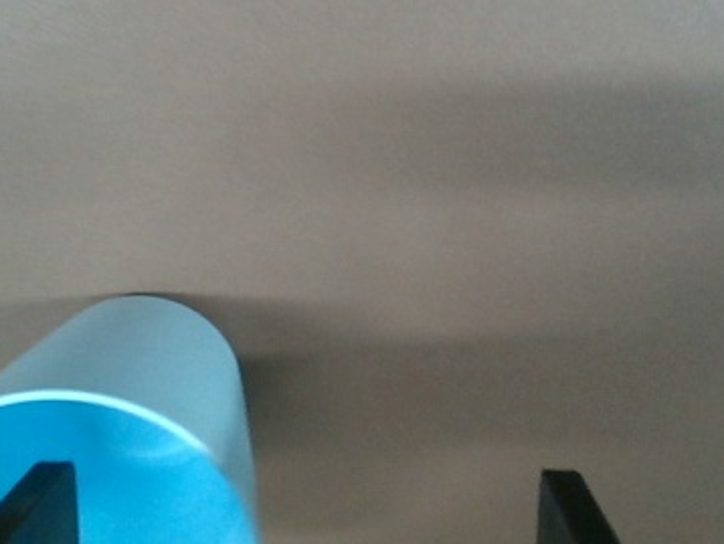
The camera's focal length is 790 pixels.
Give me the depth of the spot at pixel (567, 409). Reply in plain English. In this image, the depth of the spot at pixel (567, 409) is roughly 25.1 centimetres.
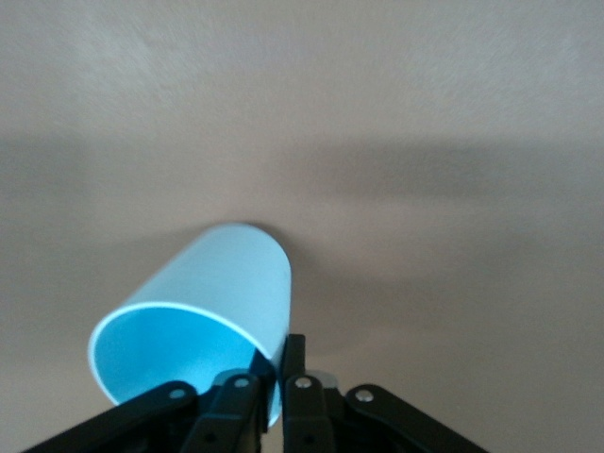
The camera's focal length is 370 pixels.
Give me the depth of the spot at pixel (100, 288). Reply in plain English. In this image, the depth of the spot at pixel (100, 288) is roughly 22.1 centimetres.
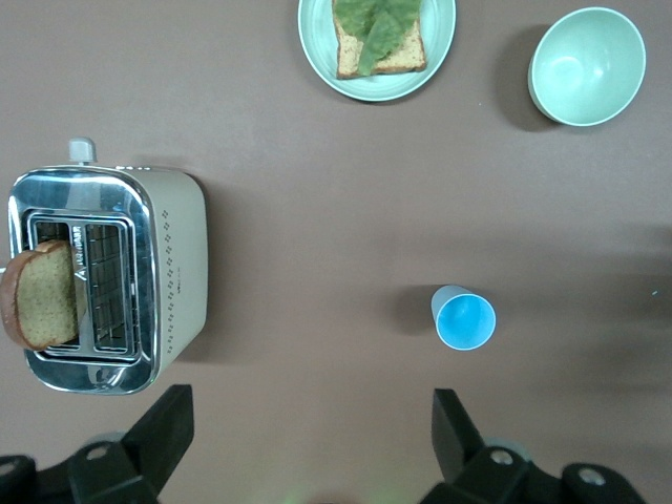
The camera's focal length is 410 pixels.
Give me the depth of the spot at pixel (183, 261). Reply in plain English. In this image, the depth of the spot at pixel (183, 261) is roughly 49.4 centimetres.
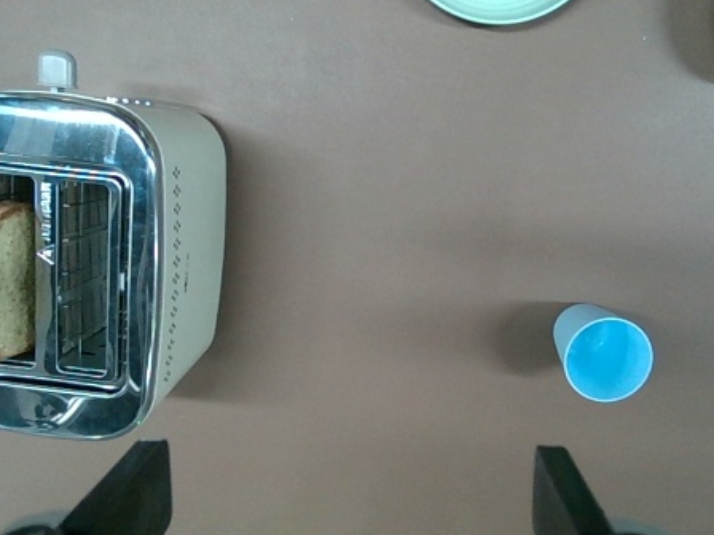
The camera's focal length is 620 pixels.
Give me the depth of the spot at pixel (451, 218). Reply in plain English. In this image, the depth of the spot at pixel (451, 218) is roughly 59.6 centimetres.
